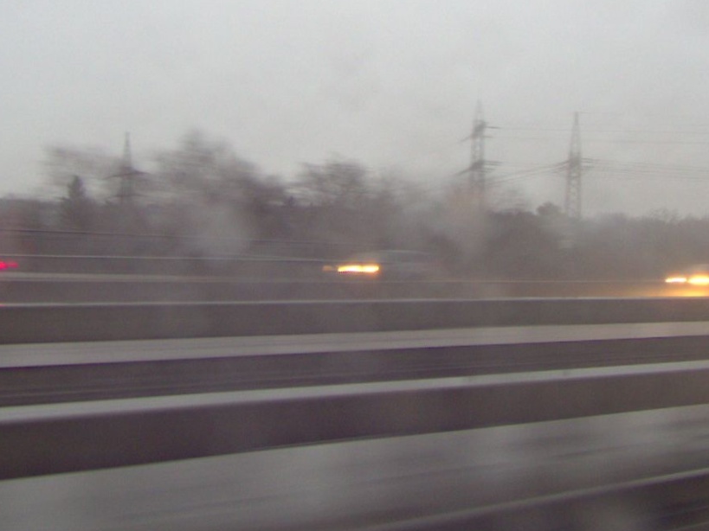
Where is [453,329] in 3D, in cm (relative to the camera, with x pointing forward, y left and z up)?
(487, -55, -34)

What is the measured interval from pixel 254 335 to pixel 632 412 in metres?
1.72

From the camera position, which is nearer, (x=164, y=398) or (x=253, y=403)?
(x=164, y=398)

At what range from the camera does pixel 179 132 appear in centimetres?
4219

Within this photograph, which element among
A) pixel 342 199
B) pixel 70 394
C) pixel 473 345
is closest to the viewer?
pixel 70 394

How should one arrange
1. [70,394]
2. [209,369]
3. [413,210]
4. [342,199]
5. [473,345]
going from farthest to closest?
[413,210] > [342,199] > [473,345] > [209,369] > [70,394]

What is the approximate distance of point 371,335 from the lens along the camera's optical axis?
178 inches

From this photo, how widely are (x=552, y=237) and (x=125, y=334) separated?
1801 inches

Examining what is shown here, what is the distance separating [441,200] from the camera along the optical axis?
4458 cm

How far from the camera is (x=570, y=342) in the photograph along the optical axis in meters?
5.56

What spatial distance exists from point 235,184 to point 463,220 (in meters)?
11.6

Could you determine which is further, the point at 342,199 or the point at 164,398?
the point at 342,199

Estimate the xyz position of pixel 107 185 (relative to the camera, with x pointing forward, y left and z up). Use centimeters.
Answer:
(577, 170, 53)

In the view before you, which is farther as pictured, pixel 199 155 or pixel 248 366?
pixel 199 155

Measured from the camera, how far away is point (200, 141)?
42095 millimetres

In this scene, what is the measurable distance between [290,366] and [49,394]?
4.30 feet

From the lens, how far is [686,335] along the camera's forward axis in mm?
6447

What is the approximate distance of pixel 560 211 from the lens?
47349 mm

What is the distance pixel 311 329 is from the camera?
4.22 meters

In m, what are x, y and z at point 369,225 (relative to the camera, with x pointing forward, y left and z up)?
(41.85, -0.70, 1.91)

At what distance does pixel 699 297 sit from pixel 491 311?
6.14ft

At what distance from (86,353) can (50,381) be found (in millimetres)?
253

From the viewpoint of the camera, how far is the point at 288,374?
15.1 ft
